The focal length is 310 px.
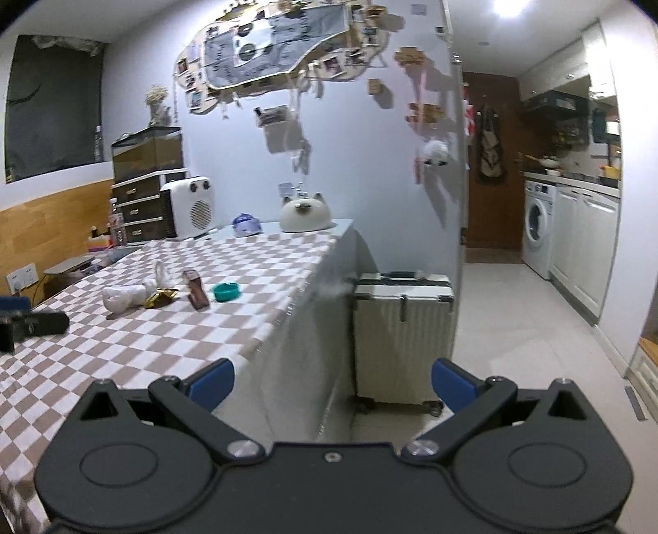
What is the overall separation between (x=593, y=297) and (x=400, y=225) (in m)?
1.50

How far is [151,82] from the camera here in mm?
1057

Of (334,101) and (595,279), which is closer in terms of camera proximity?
(334,101)

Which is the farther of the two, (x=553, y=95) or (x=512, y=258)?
(x=512, y=258)

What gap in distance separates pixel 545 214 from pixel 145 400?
2831mm

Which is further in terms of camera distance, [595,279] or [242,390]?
[595,279]

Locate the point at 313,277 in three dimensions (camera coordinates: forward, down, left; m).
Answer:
(0.605, -0.017, 0.043)

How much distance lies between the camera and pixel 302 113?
1028mm

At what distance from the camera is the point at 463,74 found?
239.7 cm

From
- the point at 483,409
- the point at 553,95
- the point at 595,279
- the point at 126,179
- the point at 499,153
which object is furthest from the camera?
the point at 499,153

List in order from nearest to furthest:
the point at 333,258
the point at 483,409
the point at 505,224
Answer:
the point at 483,409 → the point at 333,258 → the point at 505,224

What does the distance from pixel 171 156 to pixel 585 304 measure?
100.18 inches

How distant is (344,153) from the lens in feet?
3.48

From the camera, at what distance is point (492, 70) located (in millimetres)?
2216

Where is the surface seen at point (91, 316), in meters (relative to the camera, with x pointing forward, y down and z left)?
(0.481, 0.062, 0.503)

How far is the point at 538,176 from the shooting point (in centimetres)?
220.8

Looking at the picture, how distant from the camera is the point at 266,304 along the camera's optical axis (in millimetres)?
486

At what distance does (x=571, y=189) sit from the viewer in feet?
5.47

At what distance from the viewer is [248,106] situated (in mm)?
1049

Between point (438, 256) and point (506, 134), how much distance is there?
8.002ft

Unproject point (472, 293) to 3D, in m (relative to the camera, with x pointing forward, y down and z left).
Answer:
(2.191, 0.056, -1.045)

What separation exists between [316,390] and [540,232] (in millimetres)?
2552

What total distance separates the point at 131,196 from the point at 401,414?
1.47 meters
